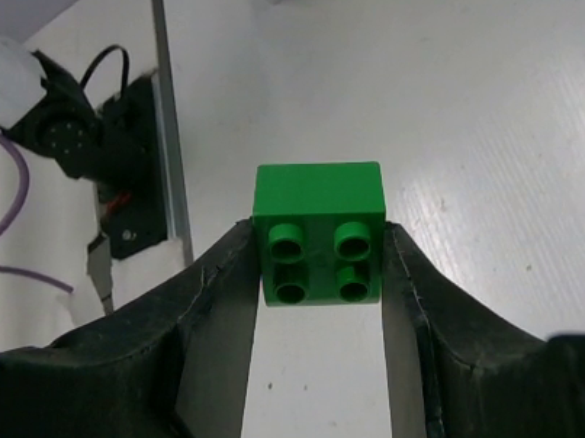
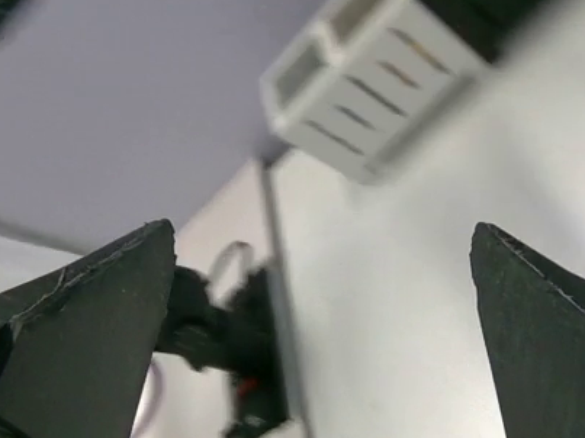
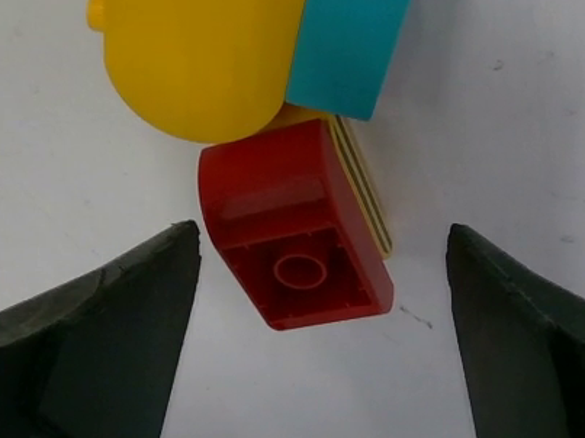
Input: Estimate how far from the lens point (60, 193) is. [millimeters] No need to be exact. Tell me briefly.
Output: Roughly 193 millimeters from the viewpoint.
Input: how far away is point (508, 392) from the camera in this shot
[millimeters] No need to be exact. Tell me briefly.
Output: I'd estimate 91 millimeters.
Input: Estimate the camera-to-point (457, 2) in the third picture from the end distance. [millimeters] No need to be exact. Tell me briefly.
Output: Point (457, 2) in the third picture from the end sits about 444 millimeters away.
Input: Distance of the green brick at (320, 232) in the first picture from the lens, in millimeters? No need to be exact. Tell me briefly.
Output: Depth: 139 millimeters.
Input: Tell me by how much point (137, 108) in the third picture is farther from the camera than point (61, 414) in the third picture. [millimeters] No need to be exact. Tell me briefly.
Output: Close to 39 millimeters.
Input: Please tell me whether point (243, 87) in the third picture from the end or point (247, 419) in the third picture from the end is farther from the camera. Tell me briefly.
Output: That would be point (243, 87) in the third picture from the end.
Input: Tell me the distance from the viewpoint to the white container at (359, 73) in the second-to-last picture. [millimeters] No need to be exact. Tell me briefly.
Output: 532 millimeters or so.
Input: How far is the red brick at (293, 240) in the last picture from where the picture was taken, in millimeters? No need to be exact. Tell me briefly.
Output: Somewhere near 138 millimeters.
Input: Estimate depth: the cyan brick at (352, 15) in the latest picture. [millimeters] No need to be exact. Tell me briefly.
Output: The camera is 104 millimeters from the cyan brick at (352, 15) in the latest picture.
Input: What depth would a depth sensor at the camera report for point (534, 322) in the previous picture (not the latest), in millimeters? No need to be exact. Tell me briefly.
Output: About 100 millimeters.
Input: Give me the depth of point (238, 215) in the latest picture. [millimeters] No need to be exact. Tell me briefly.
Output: Somewhere near 134 millimeters.
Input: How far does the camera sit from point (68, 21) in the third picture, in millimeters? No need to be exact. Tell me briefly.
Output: Somewhere near 147 millimeters.
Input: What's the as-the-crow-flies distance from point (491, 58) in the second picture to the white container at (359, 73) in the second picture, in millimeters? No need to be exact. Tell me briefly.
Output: I get 135 millimeters.
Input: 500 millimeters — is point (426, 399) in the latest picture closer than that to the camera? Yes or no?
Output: Yes
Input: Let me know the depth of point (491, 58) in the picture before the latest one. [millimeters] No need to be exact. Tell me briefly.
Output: 539 millimeters or so.
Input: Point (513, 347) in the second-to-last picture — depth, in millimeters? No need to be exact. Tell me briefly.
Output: It's about 113 millimeters away.
